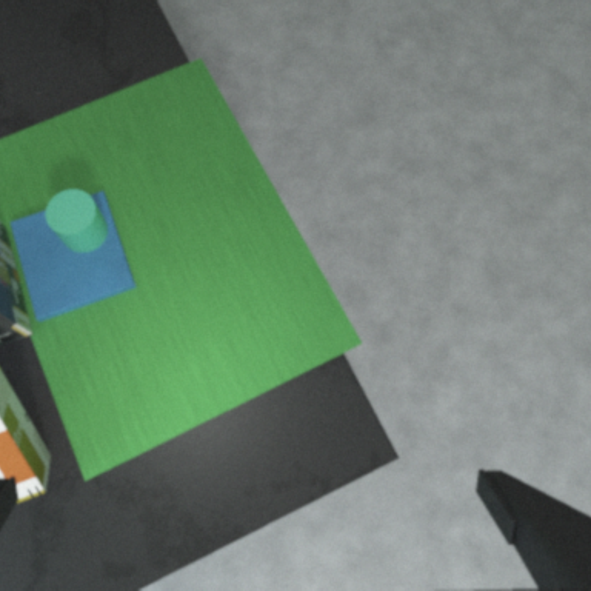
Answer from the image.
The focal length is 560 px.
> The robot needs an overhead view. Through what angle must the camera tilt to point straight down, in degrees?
18
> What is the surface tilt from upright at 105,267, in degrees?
90
